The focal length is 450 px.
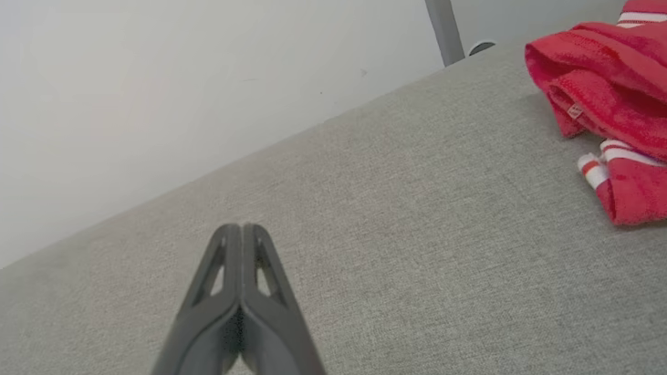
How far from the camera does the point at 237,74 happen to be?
0.63m

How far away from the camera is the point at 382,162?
0.34 meters

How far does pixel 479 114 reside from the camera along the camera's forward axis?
34.5cm

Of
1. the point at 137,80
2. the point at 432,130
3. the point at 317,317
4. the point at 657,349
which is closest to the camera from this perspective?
the point at 657,349

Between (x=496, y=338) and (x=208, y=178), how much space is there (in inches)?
13.14

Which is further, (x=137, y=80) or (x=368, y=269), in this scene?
(x=137, y=80)

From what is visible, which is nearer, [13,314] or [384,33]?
[13,314]

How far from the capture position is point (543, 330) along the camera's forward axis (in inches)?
8.08

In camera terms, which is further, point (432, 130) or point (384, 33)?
point (384, 33)

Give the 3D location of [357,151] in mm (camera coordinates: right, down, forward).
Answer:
(17, -29, 371)

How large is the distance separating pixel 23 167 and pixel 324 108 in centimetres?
50.1

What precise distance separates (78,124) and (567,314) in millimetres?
665

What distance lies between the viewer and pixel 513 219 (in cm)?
25.6

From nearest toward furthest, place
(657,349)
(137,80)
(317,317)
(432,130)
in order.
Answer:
(657,349) < (317,317) < (432,130) < (137,80)

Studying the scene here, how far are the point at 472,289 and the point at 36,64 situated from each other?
0.64 metres

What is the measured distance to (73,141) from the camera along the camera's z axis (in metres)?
0.65

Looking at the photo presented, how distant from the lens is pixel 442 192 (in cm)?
29.1

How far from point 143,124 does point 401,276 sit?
534 millimetres

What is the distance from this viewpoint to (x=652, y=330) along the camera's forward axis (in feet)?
0.63

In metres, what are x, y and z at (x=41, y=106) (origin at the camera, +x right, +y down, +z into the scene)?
(-0.440, -0.126, 0.609)

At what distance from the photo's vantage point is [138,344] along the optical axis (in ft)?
0.91

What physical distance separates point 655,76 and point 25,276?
0.55m

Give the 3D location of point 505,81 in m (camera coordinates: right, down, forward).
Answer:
(0.127, -0.080, 0.374)
